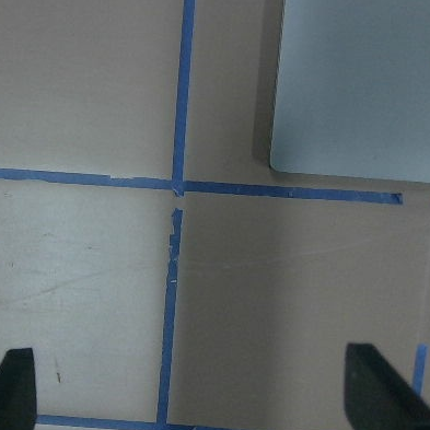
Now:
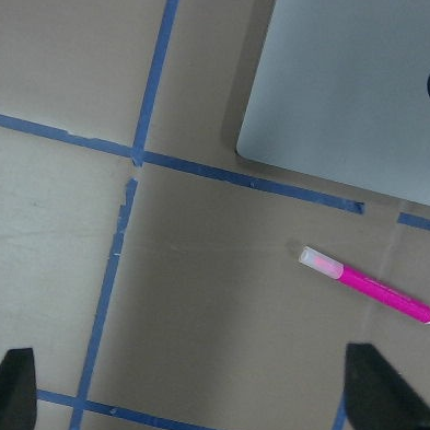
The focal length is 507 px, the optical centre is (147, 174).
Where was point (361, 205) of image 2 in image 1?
[399, 195]
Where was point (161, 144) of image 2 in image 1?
[198, 172]
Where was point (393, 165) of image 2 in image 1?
[422, 154]
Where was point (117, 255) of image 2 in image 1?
[174, 282]
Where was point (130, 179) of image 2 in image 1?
[175, 210]
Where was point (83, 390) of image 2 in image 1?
[162, 414]
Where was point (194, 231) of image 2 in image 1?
[243, 248]
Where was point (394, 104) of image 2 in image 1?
[412, 97]
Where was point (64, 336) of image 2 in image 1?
[137, 367]
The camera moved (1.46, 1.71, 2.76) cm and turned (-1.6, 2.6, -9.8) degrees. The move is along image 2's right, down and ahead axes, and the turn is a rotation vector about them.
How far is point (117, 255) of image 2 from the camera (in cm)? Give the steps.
In image 1: (174, 282)
Lens distortion: small
Corrected for the turn = (174, 282) rotated by (1.6, -2.6, 9.8) degrees = (134, 268)
Shift in x = 134 - 117 = 17 px
Pixels from centre = 134 - 147 = -13 px
Depth = (focal length * move right - pixels from centre * move ahead) / shift = (507 * 1.46 - (-13) * 2.76) / 17 = (740.22 - (-35.88)) / 17 = 776.1 / 17 = 45.7 cm
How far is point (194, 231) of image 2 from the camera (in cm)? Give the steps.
In image 1: (243, 248)
Lens distortion: small
Corrected for the turn = (243, 248) rotated by (1.6, -2.6, 9.8) degrees = (207, 246)
Shift in y = 246 - 231 = 15 px
Pixels from centre = 246 - 174 = 72 px
Depth = (focal length * move down - pixels from centre * move ahead) / shift = (507 * 1.71 - 72 * 2.76) / 15 = (866.97 - 198.72) / 15 = 668.25 / 15 = 44.5 cm
